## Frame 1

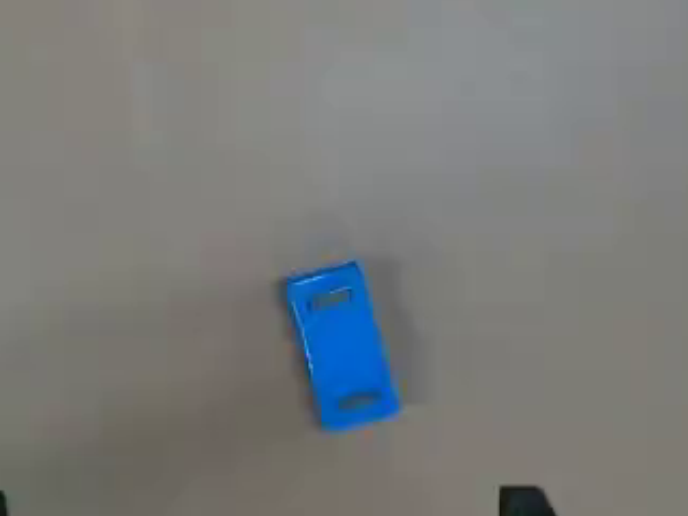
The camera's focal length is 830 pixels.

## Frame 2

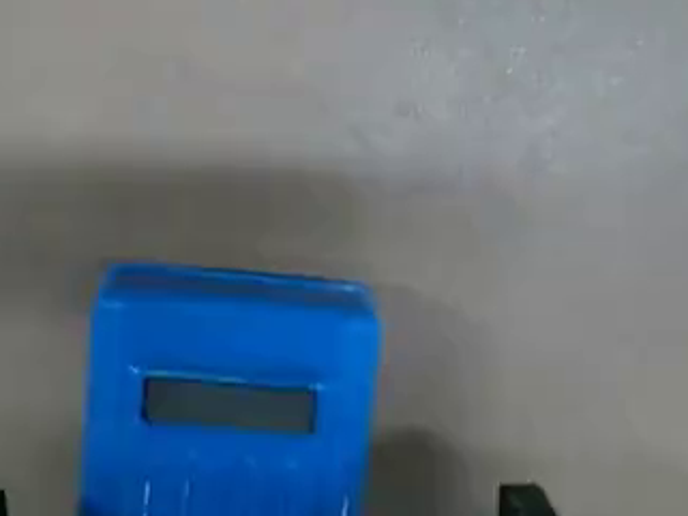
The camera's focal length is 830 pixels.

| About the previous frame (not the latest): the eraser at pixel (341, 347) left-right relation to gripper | Right. |
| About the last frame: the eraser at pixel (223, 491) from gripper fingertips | 0.011 m. |
